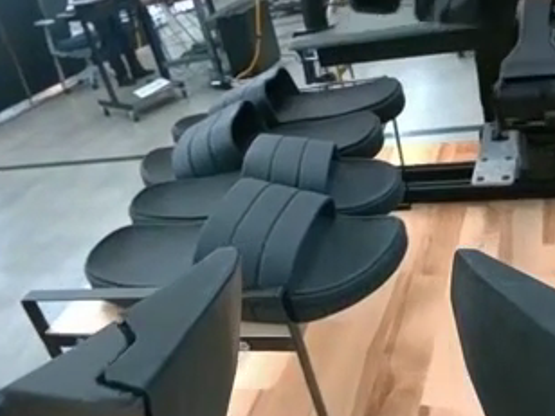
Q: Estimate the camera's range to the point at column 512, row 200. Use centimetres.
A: Looks like 69.8 centimetres.
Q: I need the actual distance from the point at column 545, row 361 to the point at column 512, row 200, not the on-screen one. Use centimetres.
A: Estimated: 67.2 centimetres.
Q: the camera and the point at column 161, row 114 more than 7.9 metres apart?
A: no
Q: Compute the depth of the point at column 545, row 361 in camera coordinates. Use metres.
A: Maybe 0.075 metres.
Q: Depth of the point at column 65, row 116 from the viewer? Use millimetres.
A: Maybe 5116 millimetres.
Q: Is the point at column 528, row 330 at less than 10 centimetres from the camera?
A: yes
